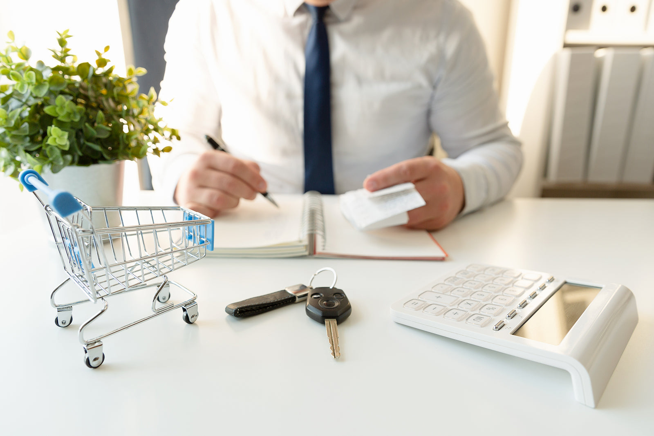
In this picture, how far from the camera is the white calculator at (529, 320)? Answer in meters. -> 0.331 m.
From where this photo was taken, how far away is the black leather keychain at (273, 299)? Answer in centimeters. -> 37.8 cm.
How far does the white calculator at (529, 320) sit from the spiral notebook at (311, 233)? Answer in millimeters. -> 237 mm.
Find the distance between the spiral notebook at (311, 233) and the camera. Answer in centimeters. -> 50.4 cm.
